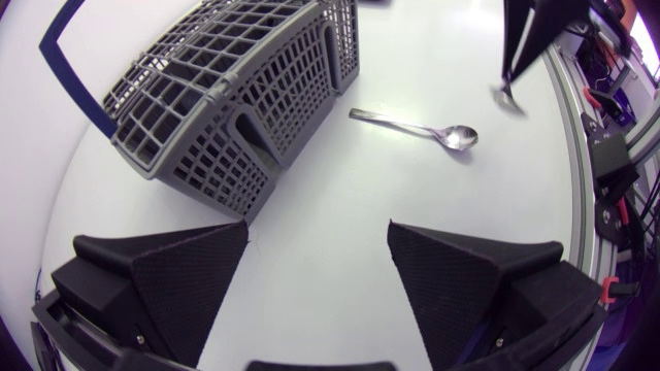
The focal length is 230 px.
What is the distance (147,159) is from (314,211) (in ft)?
0.441

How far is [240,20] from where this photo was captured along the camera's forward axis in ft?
0.438

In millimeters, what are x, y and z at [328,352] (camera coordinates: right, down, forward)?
(6, 145, 141)

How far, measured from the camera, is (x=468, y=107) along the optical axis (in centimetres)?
21.6

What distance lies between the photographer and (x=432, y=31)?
11.07 inches

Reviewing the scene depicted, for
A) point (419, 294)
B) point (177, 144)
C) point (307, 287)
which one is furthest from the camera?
point (307, 287)

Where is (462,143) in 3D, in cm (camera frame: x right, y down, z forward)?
(13.3, -2.3, 18.9)

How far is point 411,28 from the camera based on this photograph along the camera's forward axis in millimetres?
288

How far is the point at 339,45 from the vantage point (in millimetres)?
190

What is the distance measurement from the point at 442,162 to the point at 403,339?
0.516 feet

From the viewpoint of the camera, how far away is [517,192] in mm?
168

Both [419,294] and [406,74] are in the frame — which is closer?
[419,294]

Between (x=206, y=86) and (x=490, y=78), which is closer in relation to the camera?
(x=206, y=86)

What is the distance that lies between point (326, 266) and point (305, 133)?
0.385 ft

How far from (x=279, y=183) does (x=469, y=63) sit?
0.286 meters

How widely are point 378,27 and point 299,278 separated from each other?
1.111ft

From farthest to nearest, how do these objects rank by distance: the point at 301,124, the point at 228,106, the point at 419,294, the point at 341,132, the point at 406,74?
the point at 406,74
the point at 341,132
the point at 301,124
the point at 228,106
the point at 419,294

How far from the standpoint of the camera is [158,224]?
8.24 inches

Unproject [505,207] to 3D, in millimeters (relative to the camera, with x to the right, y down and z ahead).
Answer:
(172, 37, 165)

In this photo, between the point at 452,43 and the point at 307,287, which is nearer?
the point at 307,287

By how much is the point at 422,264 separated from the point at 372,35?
0.311 meters

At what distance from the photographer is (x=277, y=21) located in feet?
0.417

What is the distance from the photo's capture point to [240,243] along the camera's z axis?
0.097m
